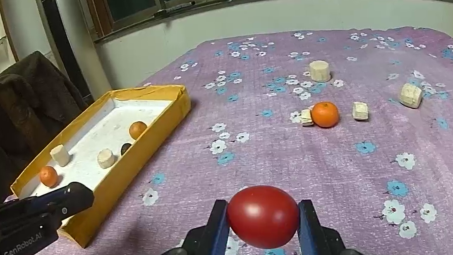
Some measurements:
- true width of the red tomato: 3 cm
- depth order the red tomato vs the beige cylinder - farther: the beige cylinder
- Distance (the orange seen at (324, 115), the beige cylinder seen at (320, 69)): 14 cm
